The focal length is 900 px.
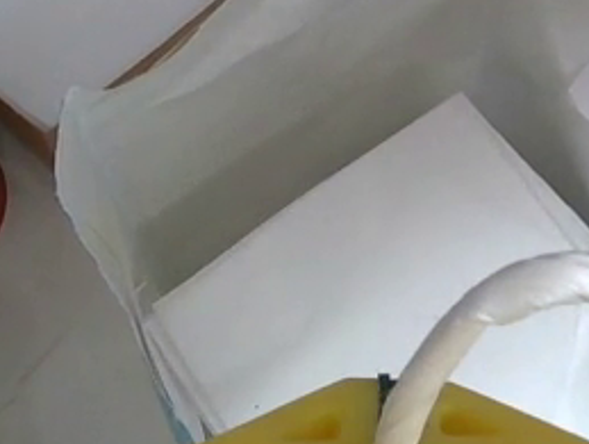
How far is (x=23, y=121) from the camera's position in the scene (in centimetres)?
41.5

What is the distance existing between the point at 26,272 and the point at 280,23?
27.3cm

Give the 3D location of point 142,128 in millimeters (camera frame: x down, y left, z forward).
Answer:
(-20, 31, 187)

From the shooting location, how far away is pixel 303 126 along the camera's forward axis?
0.227 m

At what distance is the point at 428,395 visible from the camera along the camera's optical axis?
74 mm

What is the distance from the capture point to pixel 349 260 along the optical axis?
7.41 inches

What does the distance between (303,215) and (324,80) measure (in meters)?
0.046

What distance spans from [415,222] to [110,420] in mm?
250

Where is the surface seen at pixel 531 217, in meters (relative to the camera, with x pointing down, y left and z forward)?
(-0.001, -0.053, 0.198)

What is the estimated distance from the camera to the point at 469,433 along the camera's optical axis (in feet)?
0.269

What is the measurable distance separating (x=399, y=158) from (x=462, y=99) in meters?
0.023

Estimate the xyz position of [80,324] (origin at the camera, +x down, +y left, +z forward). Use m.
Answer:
(0.045, 0.095, 0.423)

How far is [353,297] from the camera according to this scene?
18.7cm

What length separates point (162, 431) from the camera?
0.402 m

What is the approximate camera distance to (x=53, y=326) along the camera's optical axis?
0.424m

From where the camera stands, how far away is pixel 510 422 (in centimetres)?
8.2
